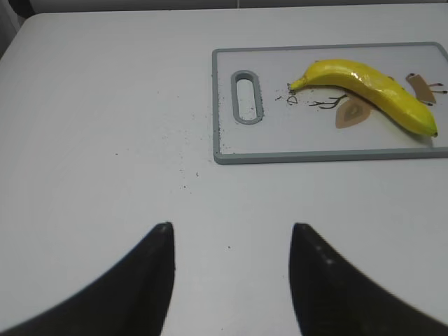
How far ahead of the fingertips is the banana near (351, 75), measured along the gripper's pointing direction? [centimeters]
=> 36.1
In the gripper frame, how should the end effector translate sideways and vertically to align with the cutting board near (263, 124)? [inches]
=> right: 1.8, then down: 1.7
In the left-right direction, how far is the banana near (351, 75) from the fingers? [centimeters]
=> right: 16.0
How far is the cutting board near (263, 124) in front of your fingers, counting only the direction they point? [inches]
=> 13.2
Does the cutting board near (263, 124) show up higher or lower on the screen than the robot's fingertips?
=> higher
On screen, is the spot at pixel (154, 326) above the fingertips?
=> no
